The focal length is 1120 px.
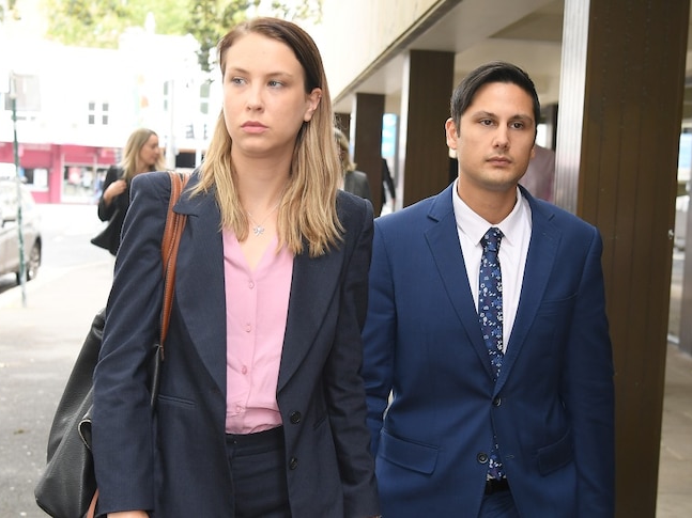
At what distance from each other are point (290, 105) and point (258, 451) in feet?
2.54

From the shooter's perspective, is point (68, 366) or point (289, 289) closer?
point (289, 289)

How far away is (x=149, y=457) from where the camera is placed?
2302 millimetres

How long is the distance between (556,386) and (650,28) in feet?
6.73

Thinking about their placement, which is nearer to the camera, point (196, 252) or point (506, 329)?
point (196, 252)

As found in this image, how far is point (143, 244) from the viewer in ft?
7.75

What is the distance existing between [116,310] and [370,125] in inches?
581

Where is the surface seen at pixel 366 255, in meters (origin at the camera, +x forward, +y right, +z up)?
(2.66, 0.05, 0.01)

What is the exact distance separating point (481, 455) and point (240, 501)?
0.72 metres

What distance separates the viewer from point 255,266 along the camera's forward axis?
249cm

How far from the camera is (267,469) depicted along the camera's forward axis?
2.42 m

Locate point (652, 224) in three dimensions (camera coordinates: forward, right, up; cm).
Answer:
(447, 121, 13)

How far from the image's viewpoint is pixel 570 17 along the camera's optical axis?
4.69 meters

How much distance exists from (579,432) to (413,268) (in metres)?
0.60

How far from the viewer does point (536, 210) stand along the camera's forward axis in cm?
303

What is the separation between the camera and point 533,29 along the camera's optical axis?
33.9 feet

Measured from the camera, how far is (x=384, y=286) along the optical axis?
299cm

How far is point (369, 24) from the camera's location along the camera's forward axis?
40.4 feet

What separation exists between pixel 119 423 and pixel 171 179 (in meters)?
0.55

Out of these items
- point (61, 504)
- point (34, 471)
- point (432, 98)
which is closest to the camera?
point (61, 504)

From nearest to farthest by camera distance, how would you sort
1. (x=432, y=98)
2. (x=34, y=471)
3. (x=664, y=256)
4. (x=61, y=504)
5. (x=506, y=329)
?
(x=61, y=504)
(x=506, y=329)
(x=664, y=256)
(x=34, y=471)
(x=432, y=98)

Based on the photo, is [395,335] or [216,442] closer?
[216,442]

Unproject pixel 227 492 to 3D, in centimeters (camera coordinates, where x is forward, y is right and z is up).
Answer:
(237, -25, -50)
